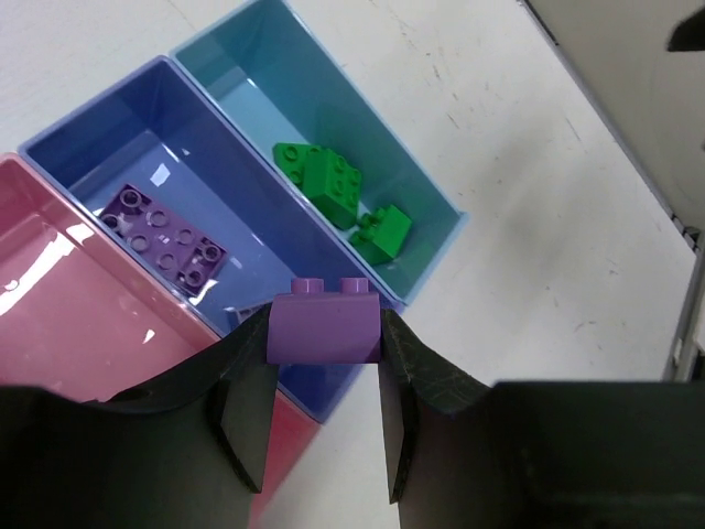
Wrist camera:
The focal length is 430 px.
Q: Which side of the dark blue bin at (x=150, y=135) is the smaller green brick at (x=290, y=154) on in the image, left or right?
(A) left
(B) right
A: (B)
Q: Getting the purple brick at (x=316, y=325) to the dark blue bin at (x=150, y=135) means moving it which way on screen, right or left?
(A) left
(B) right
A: (A)
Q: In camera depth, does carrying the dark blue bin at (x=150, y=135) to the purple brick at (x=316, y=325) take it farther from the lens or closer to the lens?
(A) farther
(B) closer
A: (B)
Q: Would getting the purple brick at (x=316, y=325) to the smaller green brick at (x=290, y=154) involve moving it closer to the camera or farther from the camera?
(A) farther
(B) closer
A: (A)
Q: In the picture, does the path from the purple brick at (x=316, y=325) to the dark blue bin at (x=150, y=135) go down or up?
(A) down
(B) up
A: (B)
